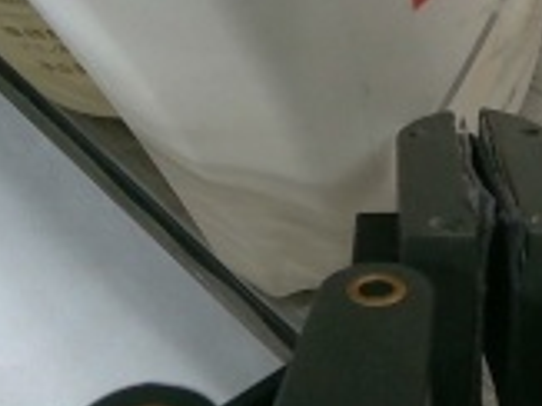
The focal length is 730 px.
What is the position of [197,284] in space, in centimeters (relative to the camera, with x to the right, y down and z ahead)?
(-1.5, 1.8, 16.7)

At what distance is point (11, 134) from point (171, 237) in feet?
0.168

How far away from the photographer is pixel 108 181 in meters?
0.180

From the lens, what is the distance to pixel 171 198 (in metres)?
0.172

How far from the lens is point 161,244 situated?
0.172m

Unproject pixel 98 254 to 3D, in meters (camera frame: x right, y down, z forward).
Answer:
(-0.038, 0.011, 0.175)

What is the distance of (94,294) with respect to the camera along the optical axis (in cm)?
17.2

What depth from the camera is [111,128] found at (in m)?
0.182

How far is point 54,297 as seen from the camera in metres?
0.174

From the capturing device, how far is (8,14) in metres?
0.131

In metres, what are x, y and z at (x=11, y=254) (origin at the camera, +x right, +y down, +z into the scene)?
(-0.058, 0.011, 0.180)

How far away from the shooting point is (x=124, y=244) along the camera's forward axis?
0.572 feet

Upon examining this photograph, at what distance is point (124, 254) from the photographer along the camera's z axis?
174mm
